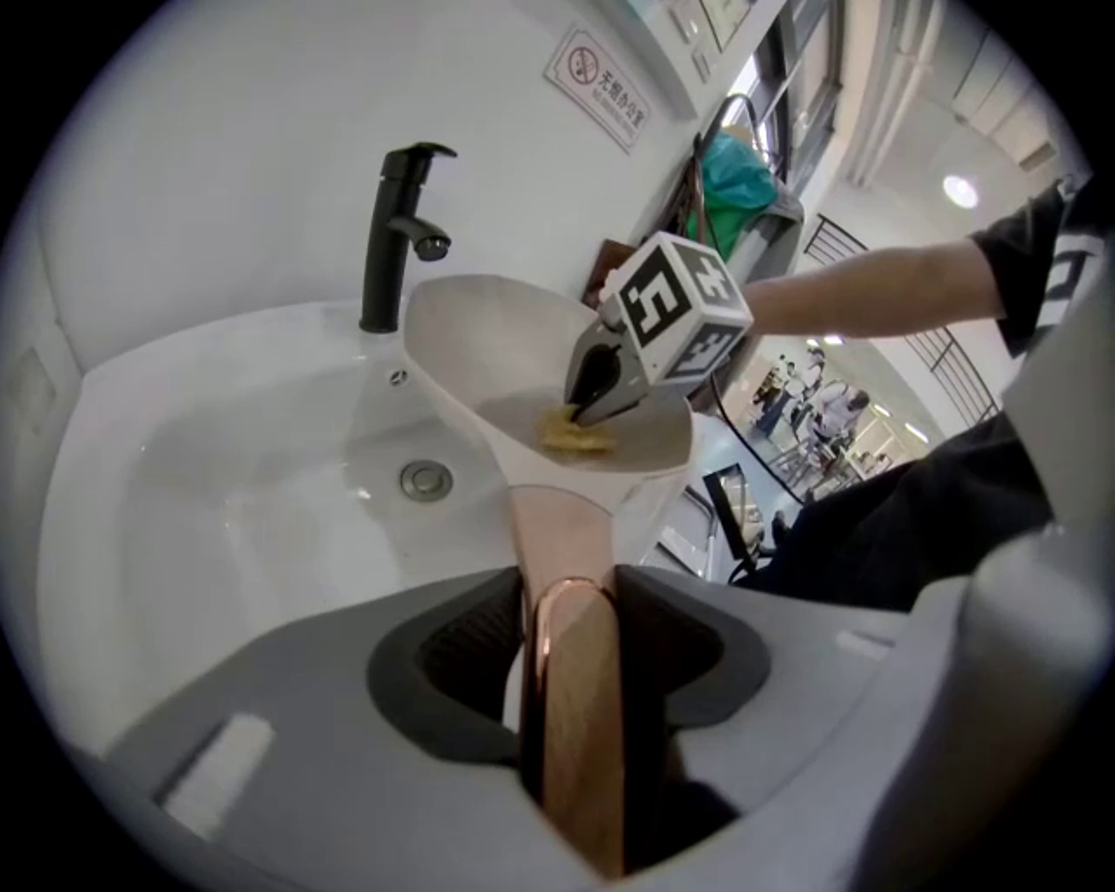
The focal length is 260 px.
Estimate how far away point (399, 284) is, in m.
0.223
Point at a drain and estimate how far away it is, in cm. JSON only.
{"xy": [425, 479], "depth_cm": 28.3}
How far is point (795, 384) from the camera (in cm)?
250.3
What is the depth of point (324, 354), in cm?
19.5
